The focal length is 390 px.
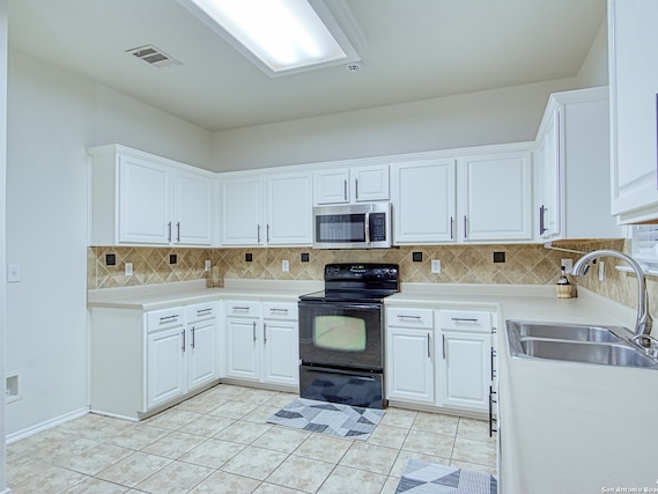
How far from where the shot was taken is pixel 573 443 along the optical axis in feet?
2.41

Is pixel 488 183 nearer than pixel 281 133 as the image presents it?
Yes

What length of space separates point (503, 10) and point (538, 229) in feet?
4.83

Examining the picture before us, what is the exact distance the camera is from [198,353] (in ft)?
11.1

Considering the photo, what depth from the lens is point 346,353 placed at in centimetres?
315

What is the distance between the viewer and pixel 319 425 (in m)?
2.78

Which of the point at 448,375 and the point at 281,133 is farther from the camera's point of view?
the point at 281,133

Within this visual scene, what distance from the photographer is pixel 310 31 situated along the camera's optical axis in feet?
6.91

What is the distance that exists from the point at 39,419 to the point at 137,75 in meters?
2.61

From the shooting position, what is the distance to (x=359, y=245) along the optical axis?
334cm

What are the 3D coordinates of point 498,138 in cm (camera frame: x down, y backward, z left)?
(-94, -332, -147)

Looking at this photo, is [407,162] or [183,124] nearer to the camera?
[407,162]

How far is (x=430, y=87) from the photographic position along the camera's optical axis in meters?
3.26

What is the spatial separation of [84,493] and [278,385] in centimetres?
166

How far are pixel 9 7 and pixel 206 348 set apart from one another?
105 inches

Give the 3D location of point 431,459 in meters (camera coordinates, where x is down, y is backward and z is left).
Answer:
(1.26, -2.29, -0.61)

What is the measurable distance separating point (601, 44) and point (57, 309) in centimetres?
407

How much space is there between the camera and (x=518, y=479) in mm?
615

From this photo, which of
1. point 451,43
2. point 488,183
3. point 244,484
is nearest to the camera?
point 244,484

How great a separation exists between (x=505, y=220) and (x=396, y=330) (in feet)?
3.96

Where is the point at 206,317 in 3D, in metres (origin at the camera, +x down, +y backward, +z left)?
(0.63, -3.49, 1.09)

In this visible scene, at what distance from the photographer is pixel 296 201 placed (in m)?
3.65

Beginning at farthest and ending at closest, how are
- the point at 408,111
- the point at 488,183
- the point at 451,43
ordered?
the point at 408,111 > the point at 488,183 > the point at 451,43
